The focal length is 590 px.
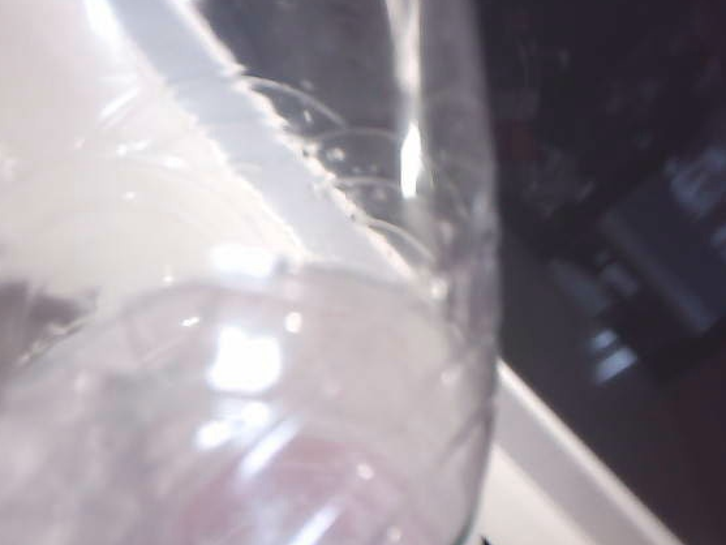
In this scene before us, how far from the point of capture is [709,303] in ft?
1.457

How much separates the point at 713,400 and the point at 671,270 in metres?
0.115

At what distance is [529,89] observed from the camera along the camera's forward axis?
0.424 m

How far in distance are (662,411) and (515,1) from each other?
1.097 feet

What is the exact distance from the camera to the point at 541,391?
500mm

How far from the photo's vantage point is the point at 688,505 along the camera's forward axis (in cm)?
50.2

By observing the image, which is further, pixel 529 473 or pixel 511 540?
pixel 529 473

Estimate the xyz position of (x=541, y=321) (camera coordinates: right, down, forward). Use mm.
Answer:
(144, 39, 480)

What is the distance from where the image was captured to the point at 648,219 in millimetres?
435

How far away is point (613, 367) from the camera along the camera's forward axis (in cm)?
47.9

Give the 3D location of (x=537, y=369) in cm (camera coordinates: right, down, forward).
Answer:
(14.5, 8.1, 49.4)

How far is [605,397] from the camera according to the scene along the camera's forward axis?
489mm

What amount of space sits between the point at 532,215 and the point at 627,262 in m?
0.078

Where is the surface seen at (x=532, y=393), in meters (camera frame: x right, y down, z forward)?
(0.141, 0.100, 0.495)

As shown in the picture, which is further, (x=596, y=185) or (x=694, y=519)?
(x=694, y=519)

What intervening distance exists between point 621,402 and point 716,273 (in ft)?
0.413

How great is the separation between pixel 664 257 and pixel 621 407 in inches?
5.17

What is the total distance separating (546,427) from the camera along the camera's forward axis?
490 mm

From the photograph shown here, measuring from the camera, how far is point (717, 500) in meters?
0.496

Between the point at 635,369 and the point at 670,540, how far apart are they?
16.0cm
